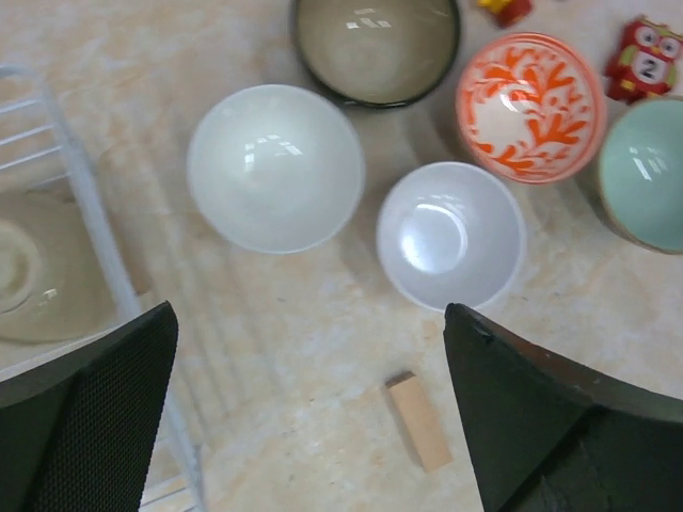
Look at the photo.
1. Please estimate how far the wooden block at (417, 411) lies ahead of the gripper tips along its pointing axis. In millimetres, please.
60 mm in the pointing direction.
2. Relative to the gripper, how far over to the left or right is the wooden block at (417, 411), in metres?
0.085 m right.
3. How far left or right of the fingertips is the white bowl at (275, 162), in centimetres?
Roughly 2.8 cm left for the white bowl at (275, 162).
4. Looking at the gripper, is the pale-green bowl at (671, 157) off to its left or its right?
Easy: right.
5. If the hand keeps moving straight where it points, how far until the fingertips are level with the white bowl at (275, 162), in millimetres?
Roughly 206 mm.
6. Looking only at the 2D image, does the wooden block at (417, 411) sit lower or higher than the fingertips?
The wooden block at (417, 411) is lower in the 2D image.
